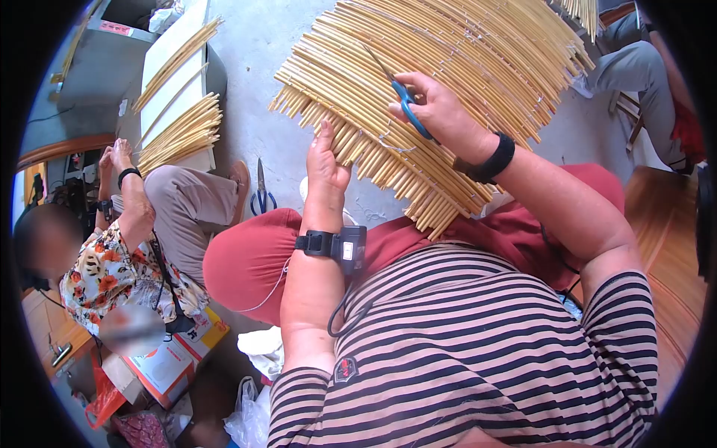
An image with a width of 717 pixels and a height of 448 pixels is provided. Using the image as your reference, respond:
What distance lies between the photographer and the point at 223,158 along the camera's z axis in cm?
73.8

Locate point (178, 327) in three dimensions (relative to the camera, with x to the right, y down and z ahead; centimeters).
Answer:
(-55.1, 30.7, 45.9)

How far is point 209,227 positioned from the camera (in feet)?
2.985

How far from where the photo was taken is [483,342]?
158 mm

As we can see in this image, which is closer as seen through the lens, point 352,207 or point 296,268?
point 296,268

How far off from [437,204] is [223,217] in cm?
63.9

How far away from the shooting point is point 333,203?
1.119ft

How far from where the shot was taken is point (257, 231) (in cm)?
33.3

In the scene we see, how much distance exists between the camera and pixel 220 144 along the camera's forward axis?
723 millimetres

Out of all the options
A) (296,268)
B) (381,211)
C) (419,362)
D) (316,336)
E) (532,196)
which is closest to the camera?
(419,362)

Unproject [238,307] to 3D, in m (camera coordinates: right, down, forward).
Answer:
(-0.195, 0.130, 0.303)

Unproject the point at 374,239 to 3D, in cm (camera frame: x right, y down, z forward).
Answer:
(1.8, 2.7, 40.3)

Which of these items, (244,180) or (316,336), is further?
(244,180)

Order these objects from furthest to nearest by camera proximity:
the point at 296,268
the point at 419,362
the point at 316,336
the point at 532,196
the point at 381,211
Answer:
the point at 381,211 > the point at 296,268 > the point at 316,336 > the point at 532,196 > the point at 419,362

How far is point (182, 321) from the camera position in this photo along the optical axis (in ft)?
1.554

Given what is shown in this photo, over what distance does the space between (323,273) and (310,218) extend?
0.083 meters

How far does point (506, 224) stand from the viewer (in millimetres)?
348

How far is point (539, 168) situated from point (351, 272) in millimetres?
276

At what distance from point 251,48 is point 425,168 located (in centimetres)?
82.3

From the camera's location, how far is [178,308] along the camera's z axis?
1.518 ft

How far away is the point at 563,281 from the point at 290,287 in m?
0.447

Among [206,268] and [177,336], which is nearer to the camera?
[206,268]

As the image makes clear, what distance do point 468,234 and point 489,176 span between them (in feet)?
0.499
